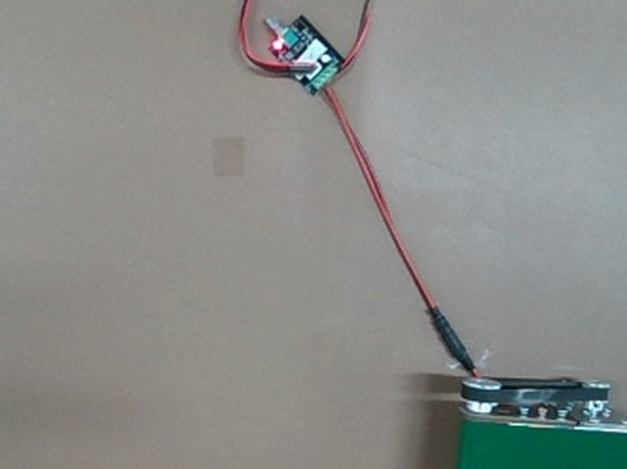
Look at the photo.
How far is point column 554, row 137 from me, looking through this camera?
Looks like 601 mm.
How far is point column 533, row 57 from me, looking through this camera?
Looks like 596 mm.
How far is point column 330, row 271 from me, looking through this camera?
Looks like 585 mm.
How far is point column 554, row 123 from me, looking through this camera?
Looks like 601 mm.
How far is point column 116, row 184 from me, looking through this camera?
Looks like 561 mm.
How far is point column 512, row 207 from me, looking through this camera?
Looks like 600 mm.
